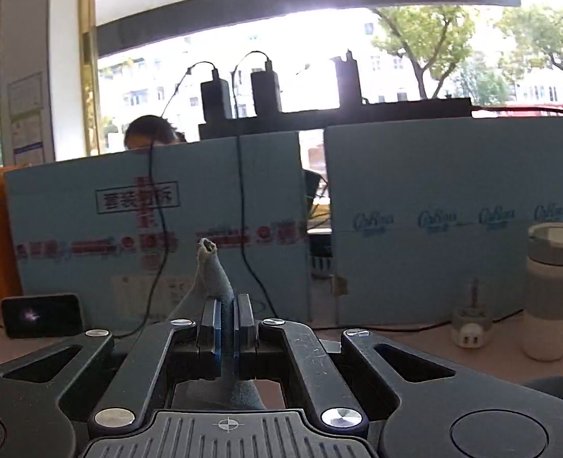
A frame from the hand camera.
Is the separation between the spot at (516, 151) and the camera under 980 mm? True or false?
True
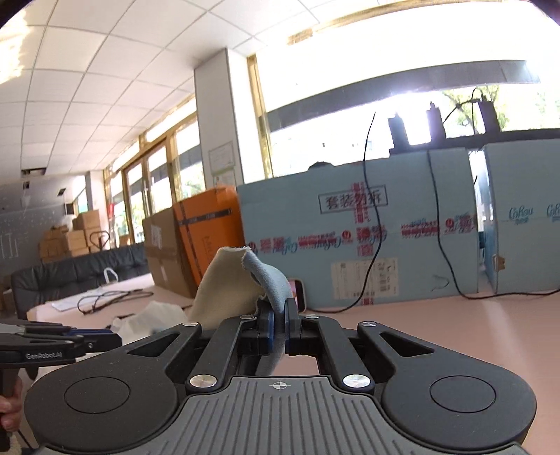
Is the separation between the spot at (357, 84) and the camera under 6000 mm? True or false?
True
